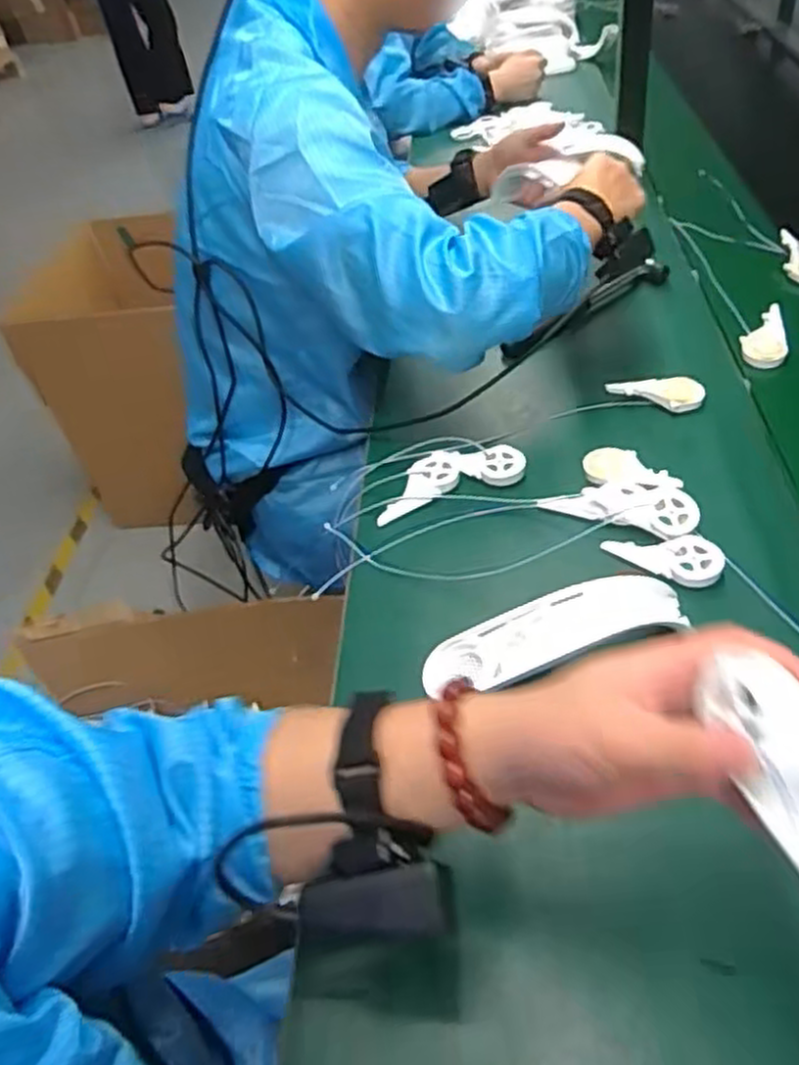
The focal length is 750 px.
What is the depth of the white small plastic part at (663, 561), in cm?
60.4
